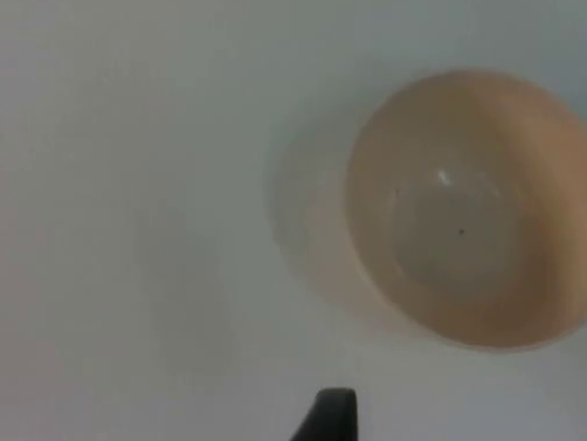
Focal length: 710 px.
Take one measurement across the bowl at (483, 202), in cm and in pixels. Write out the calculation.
Real size ≈ 14.5 cm
Edges: (485, 71), (485, 345)
Size in the image = 345 - 71 = 274 px
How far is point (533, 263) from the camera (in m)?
0.416
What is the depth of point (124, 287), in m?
0.367
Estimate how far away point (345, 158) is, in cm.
41.7
